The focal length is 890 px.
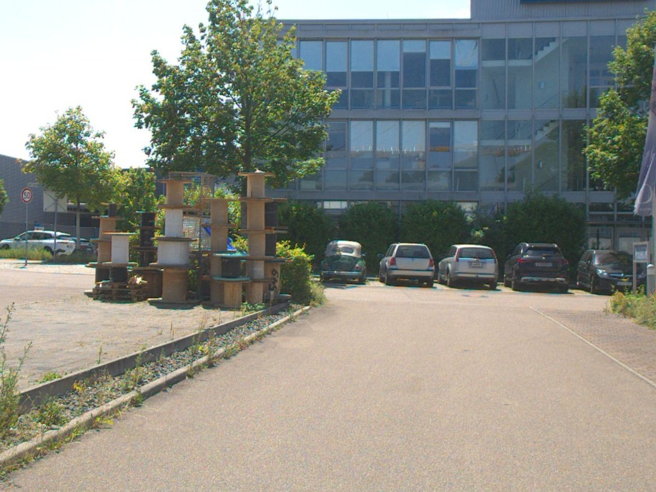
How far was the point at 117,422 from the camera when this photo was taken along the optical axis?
25.3 feet

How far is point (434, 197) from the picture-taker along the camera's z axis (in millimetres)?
41829

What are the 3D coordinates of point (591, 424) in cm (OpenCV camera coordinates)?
(230, 149, 805)

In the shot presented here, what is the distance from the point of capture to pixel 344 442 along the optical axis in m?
7.17

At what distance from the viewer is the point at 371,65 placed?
42.2 metres

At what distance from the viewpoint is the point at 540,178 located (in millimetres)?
43503

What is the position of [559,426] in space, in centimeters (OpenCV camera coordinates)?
(201, 150, 798)

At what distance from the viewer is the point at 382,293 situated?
27.2 meters

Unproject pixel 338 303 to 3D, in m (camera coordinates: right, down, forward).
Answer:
(0.25, 1.36, 22.24)

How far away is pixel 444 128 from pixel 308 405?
35.8 meters

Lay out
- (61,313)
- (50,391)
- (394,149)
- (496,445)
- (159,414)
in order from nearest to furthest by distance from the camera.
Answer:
(496,445)
(50,391)
(159,414)
(61,313)
(394,149)

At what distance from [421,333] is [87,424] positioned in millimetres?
9406

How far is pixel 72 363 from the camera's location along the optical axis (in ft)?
31.8

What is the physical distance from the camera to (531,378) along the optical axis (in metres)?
10.8

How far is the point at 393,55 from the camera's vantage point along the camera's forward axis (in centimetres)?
4228

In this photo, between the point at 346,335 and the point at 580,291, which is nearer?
the point at 346,335

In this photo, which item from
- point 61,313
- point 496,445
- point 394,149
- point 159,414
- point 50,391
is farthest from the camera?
point 394,149

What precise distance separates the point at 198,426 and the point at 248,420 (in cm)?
46

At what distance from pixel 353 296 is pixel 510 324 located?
27.2ft

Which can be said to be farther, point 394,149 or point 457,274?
point 394,149

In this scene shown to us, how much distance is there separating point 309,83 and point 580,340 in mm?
20896

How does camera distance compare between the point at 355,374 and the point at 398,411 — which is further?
the point at 355,374

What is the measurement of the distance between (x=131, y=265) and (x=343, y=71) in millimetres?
24398
